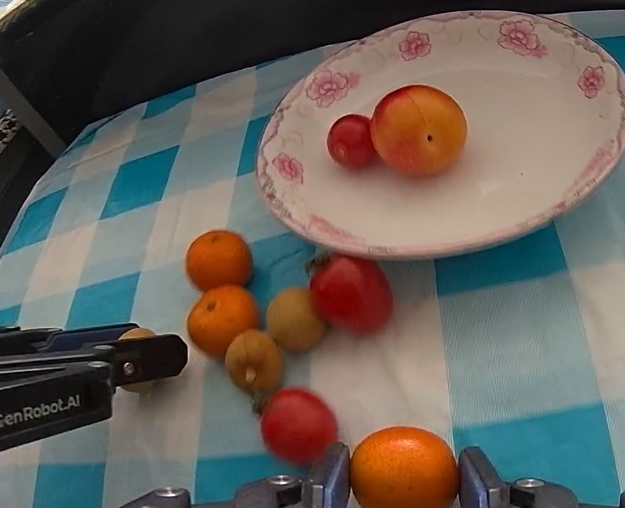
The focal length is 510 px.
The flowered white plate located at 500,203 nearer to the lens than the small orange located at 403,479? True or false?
False
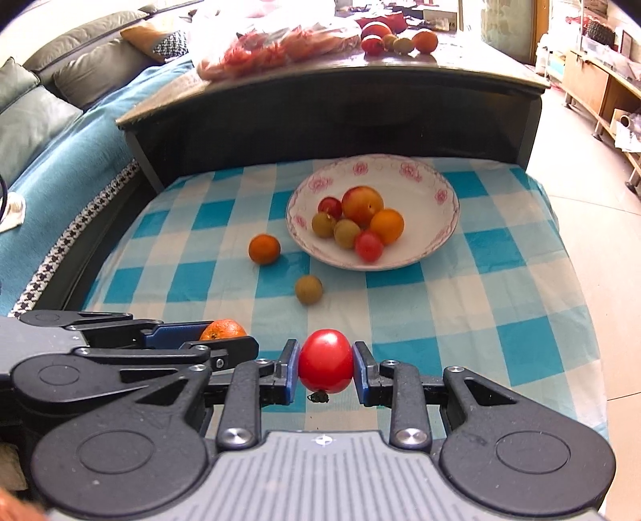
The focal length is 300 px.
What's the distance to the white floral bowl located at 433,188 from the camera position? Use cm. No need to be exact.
31
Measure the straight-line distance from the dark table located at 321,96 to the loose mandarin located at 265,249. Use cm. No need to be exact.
21
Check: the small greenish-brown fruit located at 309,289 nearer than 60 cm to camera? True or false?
True
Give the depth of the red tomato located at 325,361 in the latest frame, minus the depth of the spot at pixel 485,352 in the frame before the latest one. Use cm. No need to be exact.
-6
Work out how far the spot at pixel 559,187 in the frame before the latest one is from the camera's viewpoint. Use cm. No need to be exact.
20
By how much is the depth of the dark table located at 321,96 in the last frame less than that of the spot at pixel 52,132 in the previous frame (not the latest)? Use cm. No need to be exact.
16
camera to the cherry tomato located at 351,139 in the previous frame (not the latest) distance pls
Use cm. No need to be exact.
25
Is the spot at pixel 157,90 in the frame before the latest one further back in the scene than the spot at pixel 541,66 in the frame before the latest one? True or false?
True
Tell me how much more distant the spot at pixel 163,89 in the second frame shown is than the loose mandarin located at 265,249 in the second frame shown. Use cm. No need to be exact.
13
